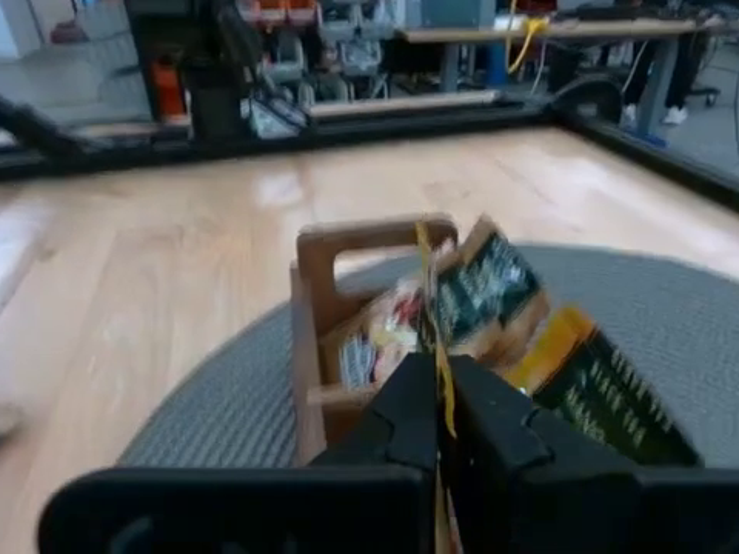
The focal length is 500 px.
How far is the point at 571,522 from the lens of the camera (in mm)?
45

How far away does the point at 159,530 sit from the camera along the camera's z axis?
0.037m

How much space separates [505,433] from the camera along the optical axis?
67 millimetres

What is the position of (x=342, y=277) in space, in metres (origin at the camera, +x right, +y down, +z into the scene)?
(-0.016, 0.000, 0.304)

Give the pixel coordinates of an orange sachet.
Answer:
(434, 314)

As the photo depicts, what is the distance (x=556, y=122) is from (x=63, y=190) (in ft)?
1.639

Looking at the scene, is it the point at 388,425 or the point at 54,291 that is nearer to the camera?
the point at 388,425

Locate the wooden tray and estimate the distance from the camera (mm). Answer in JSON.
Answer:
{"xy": [331, 293], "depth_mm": 217}

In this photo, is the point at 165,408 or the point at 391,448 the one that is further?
the point at 165,408

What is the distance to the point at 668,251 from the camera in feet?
1.050

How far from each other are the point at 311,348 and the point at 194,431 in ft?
0.241

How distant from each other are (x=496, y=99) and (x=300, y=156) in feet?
0.863

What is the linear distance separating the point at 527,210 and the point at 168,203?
11.25 inches

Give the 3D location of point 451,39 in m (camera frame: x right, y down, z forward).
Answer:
(0.319, -0.918, 1.911)

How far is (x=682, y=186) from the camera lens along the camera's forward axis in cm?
40.4

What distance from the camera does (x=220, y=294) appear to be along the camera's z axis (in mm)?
294

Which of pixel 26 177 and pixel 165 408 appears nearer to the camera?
pixel 165 408

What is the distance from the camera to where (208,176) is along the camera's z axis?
0.458 metres

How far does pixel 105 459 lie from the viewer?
0.198 metres
